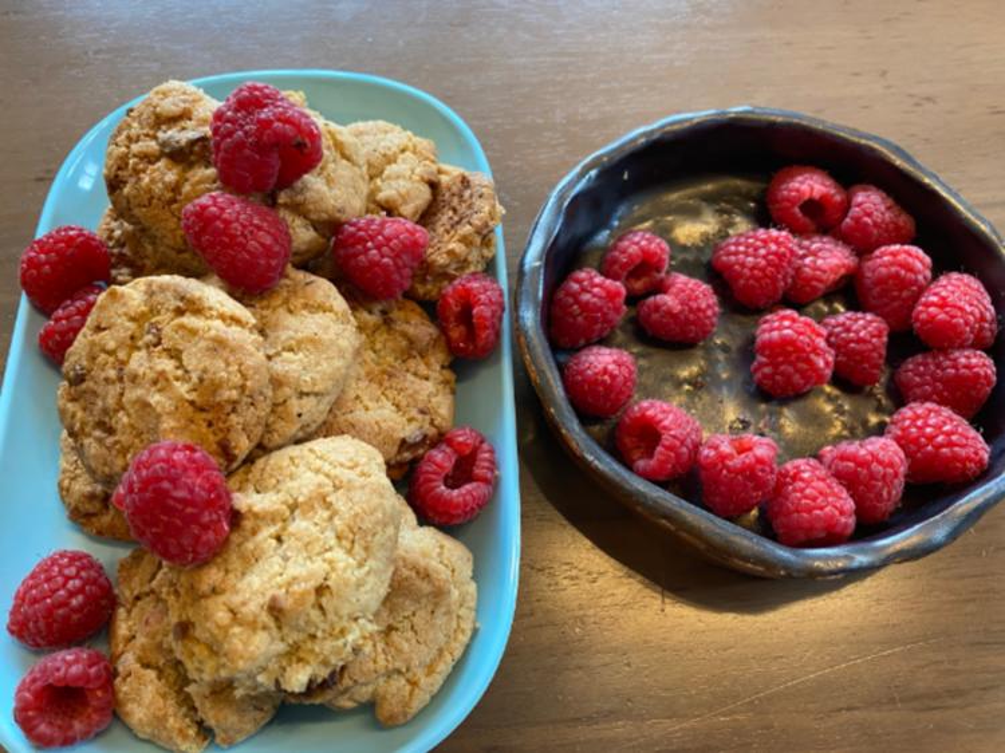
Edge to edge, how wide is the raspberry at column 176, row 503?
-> 2 centimetres
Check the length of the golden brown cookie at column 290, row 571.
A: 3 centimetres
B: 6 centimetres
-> B
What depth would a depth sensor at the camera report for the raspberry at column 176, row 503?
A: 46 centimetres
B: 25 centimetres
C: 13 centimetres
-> B
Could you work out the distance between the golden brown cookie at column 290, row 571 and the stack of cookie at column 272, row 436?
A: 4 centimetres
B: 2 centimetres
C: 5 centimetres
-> A
